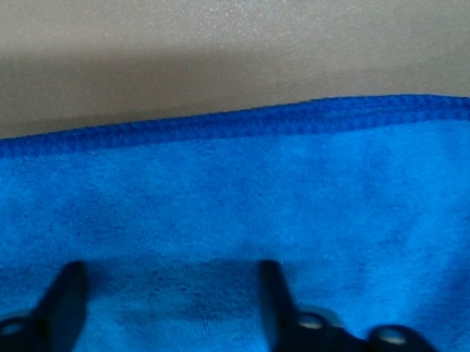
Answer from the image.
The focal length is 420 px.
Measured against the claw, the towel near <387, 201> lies right.
